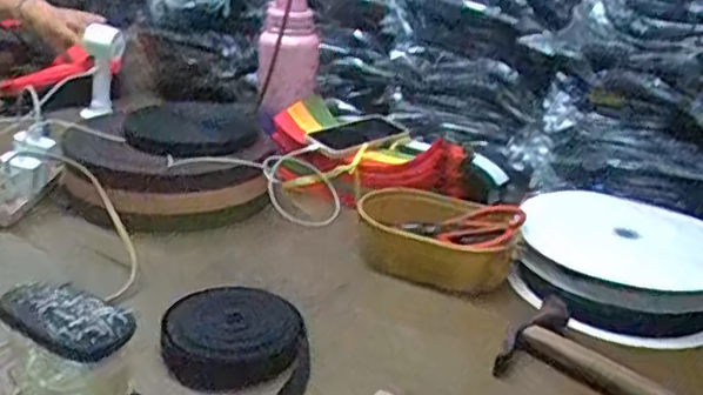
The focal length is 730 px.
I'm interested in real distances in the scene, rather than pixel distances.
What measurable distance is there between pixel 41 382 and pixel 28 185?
0.44m

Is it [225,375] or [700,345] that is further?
[700,345]

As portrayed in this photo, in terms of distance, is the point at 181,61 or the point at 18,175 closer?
the point at 18,175

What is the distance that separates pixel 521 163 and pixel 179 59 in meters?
0.59

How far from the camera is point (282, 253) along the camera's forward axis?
0.90 metres

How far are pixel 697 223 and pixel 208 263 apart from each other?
0.60m

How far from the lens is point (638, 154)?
0.91 meters

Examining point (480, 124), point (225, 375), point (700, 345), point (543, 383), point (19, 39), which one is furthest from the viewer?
point (19, 39)

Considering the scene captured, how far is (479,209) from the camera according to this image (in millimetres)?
876

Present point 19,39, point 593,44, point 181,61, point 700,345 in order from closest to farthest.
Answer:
1. point 700,345
2. point 593,44
3. point 181,61
4. point 19,39

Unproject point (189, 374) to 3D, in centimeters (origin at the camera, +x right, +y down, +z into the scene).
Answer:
(-14.1, 15.4, 63.3)

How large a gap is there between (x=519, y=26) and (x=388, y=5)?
202 mm

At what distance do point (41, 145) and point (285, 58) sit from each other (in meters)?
0.34

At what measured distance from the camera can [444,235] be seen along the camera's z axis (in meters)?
0.86

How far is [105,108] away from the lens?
3.896 feet

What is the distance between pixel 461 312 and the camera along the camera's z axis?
81.4 cm

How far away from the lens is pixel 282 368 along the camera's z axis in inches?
25.43

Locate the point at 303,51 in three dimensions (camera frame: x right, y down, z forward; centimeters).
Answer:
(-6.7, -20.6, 102.8)

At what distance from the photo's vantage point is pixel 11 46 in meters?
1.41

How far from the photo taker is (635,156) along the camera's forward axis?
2.994 feet

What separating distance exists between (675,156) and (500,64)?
25.6 cm

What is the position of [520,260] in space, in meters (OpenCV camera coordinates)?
(0.189, 0.070, 0.816)

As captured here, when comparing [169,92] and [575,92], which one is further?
[169,92]
